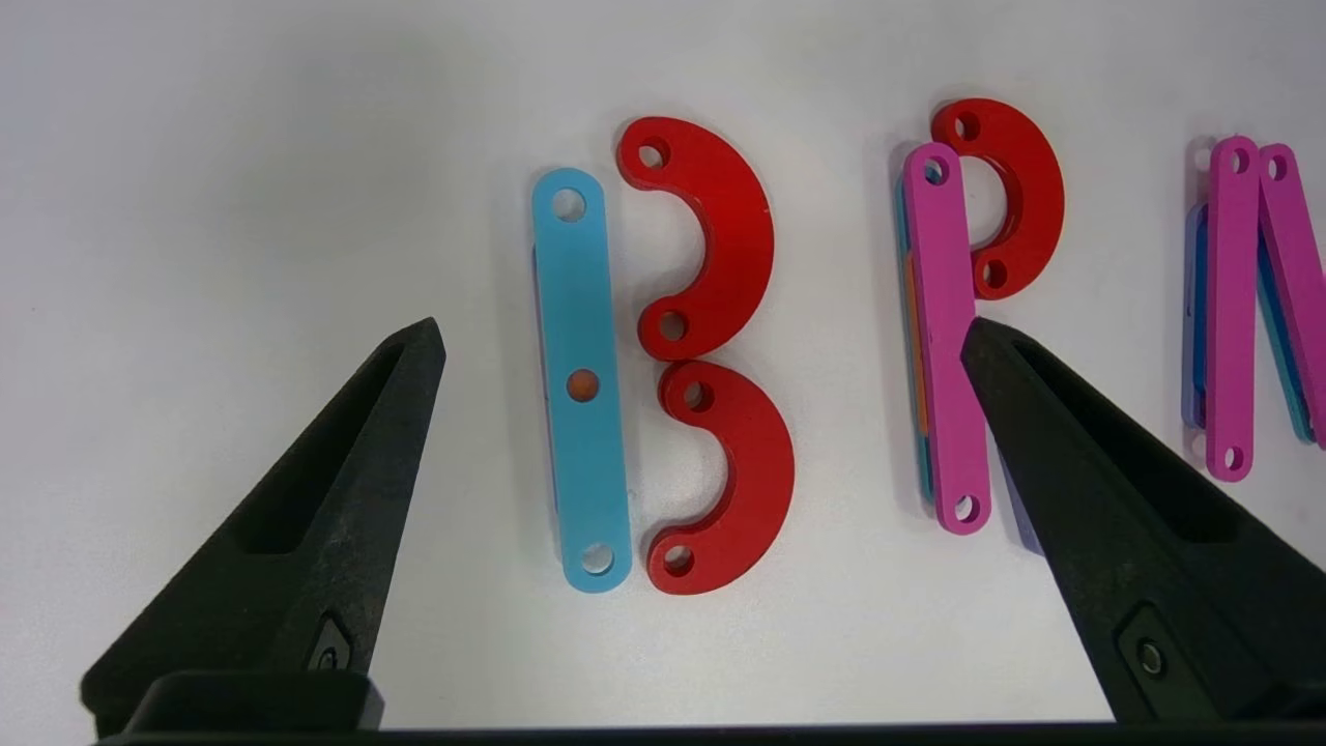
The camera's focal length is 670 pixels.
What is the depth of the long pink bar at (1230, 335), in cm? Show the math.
Real span ≈ 13.1 cm
Endpoints: (1227, 480), (1236, 136)
Apparent span = sqrt((1236 - 1227)^2 + (480 - 136)^2) = 344 px
Depth = focal length * real span / apparent span = 670 * 13.1 / 344 = 25.5 cm
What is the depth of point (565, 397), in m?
0.188
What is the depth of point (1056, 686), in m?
0.250
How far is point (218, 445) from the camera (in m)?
0.176
